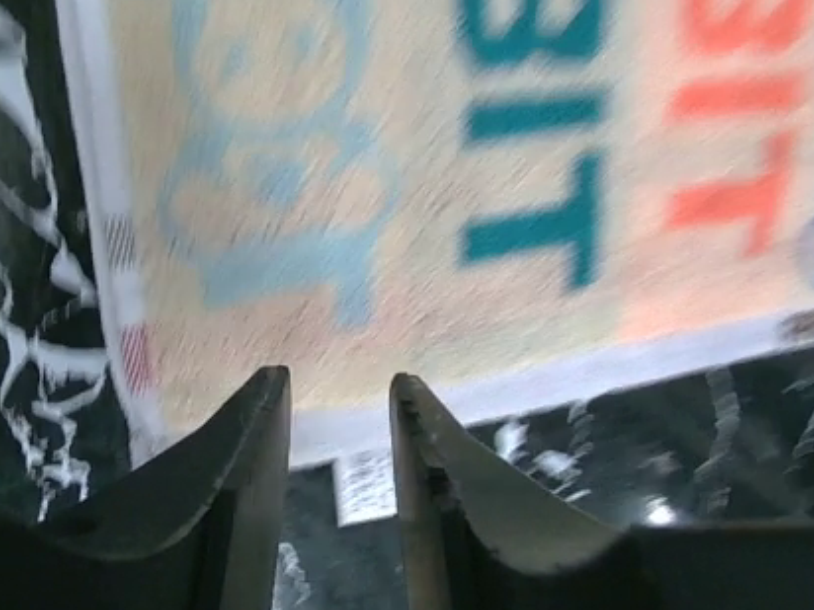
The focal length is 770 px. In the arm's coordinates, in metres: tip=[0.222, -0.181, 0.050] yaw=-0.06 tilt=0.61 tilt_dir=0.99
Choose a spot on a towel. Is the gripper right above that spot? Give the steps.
Towel: pixel (528, 107)
Spot straight below the gripper: (293, 328)
Error right in the picture ≈ 0.056 m
Error up in the picture ≈ 0.049 m
Picture right, in the arm's axes = (cos(yaw), sin(yaw)) = (cos(-0.06), sin(-0.06)) = (0.998, -0.060)
Picture up, in the arm's axes = (-sin(yaw), cos(yaw)) = (0.060, 0.998)
Move = error right * picture right + error up * picture up = 0.056 * (0.998, -0.060) + 0.049 * (0.060, 0.998) = (0.059, 0.046) m
Target = tip + move = (0.222, -0.181) + (0.059, 0.046) = (0.281, -0.135) m
Length of the move = sqrt(0.059^2 + 0.046^2) = 0.075 m
Lined up (within 0.02 m)? 0.075 >= 0.02, so no
